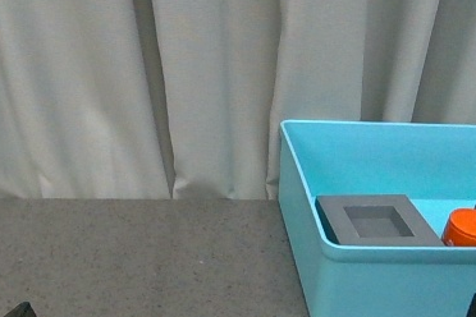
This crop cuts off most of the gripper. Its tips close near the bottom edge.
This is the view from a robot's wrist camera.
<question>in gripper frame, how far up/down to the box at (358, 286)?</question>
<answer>down: 19.0 cm</answer>
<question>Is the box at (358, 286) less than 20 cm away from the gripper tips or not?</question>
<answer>no</answer>
